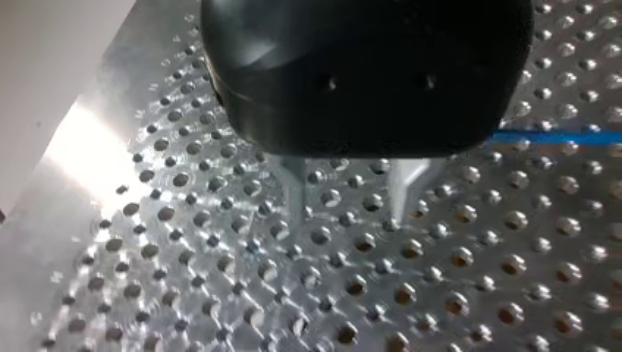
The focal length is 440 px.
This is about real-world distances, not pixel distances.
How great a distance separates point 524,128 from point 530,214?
44 millimetres

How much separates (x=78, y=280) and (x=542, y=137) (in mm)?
225

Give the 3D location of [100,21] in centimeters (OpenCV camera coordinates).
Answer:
(-14.9, -11.5, 31.2)

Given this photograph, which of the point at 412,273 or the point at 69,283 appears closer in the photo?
the point at 412,273

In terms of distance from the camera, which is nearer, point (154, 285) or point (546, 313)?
point (546, 313)

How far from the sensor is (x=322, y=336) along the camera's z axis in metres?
0.181

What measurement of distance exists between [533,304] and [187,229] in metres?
0.154

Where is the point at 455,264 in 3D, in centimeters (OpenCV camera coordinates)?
(5.9, 3.3, 18.6)

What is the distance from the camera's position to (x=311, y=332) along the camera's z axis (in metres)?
0.182

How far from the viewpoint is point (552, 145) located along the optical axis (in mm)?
203

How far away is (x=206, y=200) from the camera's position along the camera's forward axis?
0.732 ft

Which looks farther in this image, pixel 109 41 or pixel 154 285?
pixel 109 41

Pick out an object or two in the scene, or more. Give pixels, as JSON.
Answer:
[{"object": "cable", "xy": [558, 137]}]

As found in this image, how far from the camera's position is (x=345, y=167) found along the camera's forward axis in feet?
0.712

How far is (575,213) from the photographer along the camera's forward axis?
187mm

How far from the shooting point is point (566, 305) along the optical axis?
0.561 feet

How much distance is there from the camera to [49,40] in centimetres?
31.2

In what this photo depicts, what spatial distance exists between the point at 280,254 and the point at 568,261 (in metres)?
0.119
